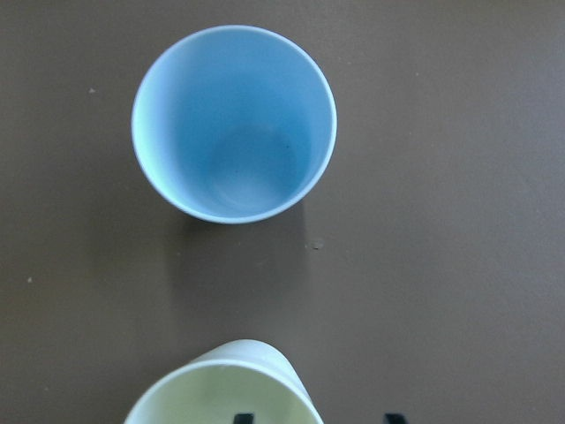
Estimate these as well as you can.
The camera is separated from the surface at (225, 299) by 9.1 in.
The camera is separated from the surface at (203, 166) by 8.9 in.
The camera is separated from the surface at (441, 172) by 9.4 in.
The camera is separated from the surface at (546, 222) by 9.2 in.
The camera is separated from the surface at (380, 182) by 9.4 in.
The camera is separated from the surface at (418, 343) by 9.0 in.
